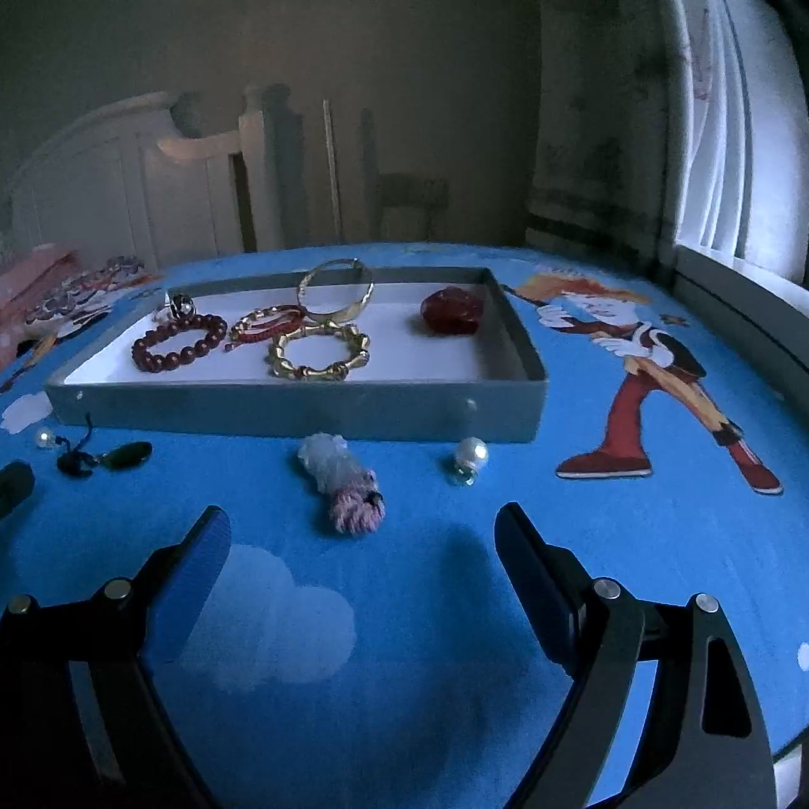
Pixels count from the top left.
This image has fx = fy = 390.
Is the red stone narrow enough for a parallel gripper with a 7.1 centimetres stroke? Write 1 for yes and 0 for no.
1
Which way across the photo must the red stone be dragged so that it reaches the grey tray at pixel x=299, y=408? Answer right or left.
left
